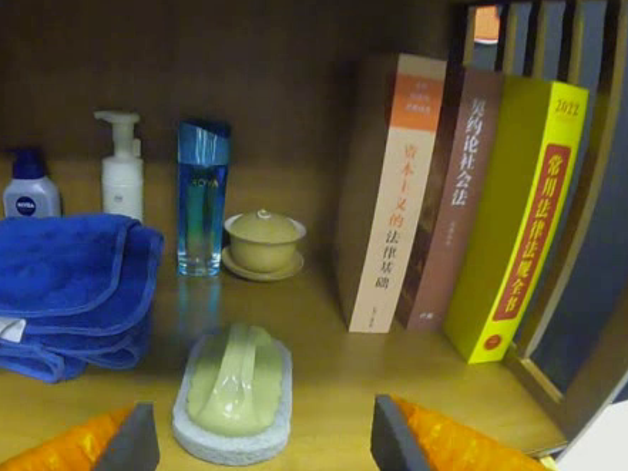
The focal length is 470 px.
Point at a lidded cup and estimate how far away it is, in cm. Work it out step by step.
Location: (264, 241)
Endpoints: (226, 244), (301, 248)
Span in the image = sqrt((301 - 226)^2 + (248 - 244)^2) = 75 px
Real span ≈ 7.8 cm
Distance from the camera = focal length * real span / span in the image = 470 * 7.8 / 75 = 48.9 cm
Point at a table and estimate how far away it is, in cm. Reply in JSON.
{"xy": [335, 380], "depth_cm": 35.0}
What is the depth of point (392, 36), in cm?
47.3
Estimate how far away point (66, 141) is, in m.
0.488
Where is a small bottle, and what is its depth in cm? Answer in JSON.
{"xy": [32, 188], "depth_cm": 46.4}
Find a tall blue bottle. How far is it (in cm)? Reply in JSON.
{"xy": [200, 197], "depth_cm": 47.0}
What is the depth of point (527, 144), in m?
0.309
